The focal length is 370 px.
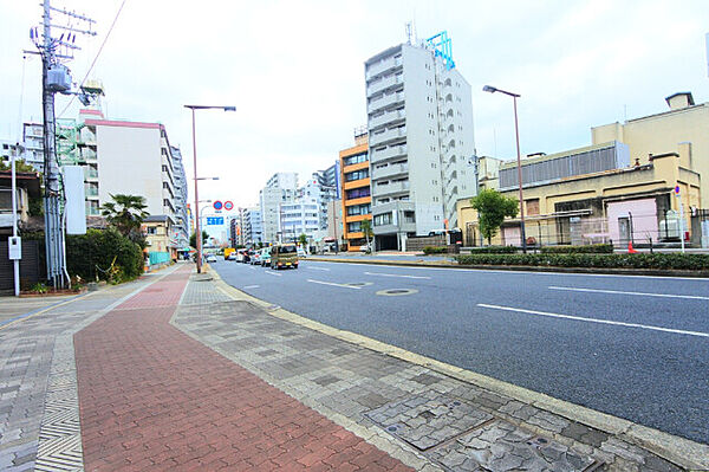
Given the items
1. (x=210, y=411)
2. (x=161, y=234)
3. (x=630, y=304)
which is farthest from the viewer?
(x=161, y=234)

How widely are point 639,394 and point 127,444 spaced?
15.4ft

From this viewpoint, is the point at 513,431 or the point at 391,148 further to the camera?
the point at 391,148

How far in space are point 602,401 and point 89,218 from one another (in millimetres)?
34600

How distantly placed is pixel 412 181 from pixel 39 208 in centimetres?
4515

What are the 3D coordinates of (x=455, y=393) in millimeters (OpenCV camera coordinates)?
(1025, 1595, 3744)

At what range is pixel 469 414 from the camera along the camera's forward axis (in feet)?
10.8

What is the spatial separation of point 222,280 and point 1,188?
11225mm

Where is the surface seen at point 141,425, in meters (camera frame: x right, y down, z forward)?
(-1.98, 1.76, 3.43)

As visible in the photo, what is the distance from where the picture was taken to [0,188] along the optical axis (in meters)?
17.9

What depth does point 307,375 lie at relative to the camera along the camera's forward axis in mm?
4492

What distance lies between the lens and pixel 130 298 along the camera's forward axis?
14.0 meters

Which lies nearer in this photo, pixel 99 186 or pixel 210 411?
pixel 210 411

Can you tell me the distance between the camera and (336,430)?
3150 millimetres

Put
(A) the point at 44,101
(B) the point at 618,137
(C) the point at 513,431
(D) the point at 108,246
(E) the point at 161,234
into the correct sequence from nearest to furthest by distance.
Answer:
(C) the point at 513,431 < (A) the point at 44,101 < (D) the point at 108,246 < (B) the point at 618,137 < (E) the point at 161,234

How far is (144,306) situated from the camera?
37.8 feet

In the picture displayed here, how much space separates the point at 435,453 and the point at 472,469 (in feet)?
0.94

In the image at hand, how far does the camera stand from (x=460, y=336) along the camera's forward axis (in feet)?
19.7

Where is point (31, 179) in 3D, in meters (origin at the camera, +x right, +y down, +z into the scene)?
(-16.26, -2.85, 18.56)

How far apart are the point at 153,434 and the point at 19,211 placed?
2163cm

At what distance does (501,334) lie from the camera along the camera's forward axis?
5973mm

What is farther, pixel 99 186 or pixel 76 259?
pixel 99 186

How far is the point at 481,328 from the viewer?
6430 mm
